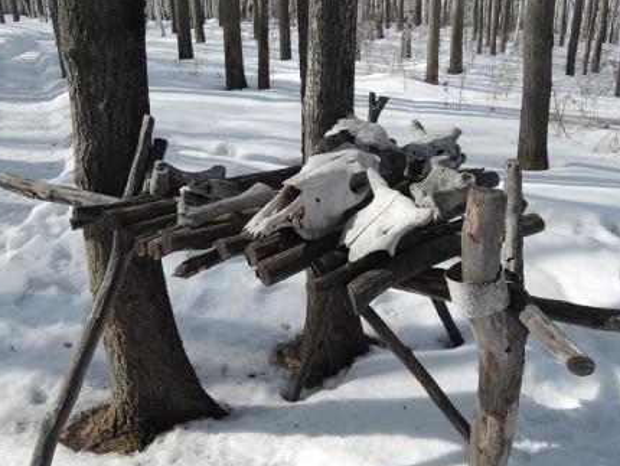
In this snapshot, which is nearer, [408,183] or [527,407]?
[408,183]

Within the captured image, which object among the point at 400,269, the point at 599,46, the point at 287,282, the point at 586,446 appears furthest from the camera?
the point at 599,46

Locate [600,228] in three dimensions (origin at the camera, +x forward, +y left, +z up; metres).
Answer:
(4.42, -2.39, 0.04)

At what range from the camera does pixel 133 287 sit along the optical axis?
278 centimetres

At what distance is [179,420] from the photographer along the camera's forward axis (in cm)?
303

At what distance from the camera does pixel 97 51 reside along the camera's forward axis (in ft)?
7.93

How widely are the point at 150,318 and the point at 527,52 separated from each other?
4.91 m

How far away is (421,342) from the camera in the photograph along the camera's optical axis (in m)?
3.54

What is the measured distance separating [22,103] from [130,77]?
9036mm

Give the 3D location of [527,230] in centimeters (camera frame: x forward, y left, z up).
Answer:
(211, -85, 1)

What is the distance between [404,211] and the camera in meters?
1.75

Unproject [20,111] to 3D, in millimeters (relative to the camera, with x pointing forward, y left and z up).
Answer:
(9474, 5030, 2110)

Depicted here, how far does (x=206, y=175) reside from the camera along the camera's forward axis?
250 cm

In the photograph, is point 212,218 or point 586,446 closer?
point 212,218

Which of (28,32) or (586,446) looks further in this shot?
(28,32)

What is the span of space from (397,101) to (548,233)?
5513 millimetres

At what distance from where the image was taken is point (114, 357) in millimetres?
2907

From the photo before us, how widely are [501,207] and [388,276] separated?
407 mm

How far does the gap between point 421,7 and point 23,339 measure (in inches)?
1161

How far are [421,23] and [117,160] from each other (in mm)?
30424

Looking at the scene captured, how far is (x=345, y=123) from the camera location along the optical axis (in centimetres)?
261

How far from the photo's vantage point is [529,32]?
5763 millimetres

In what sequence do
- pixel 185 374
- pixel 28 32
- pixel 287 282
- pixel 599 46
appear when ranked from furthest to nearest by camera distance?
pixel 28 32 → pixel 599 46 → pixel 287 282 → pixel 185 374
